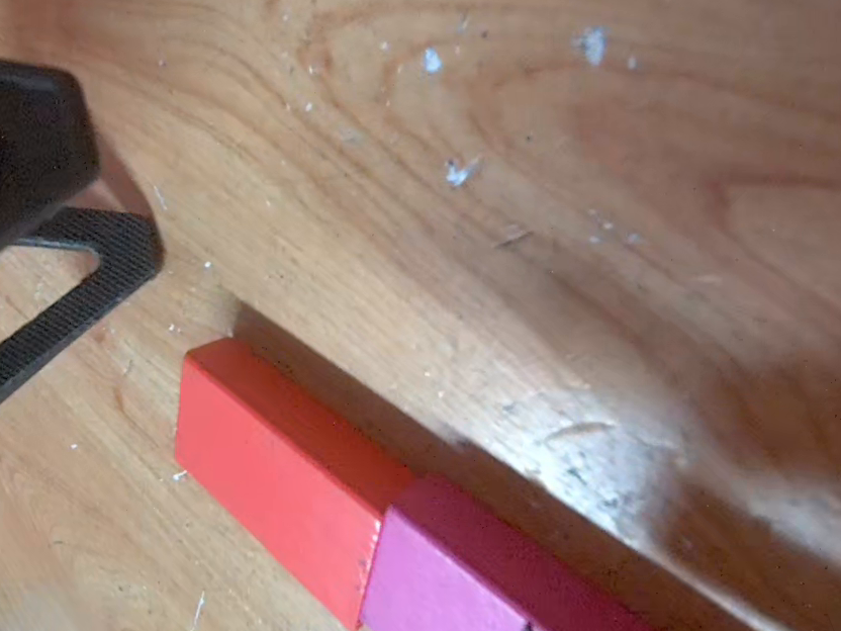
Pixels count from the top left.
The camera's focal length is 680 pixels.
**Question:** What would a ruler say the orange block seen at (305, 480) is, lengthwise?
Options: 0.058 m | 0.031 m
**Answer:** 0.058 m

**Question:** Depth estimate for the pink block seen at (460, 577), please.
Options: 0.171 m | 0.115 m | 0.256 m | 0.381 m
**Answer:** 0.115 m

